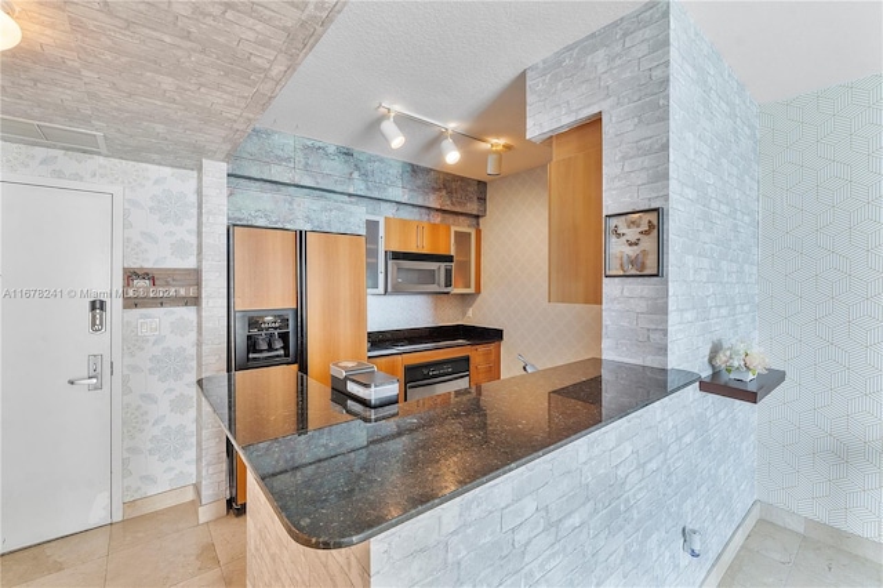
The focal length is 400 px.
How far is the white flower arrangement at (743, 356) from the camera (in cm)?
191.5
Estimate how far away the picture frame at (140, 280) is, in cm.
268.0
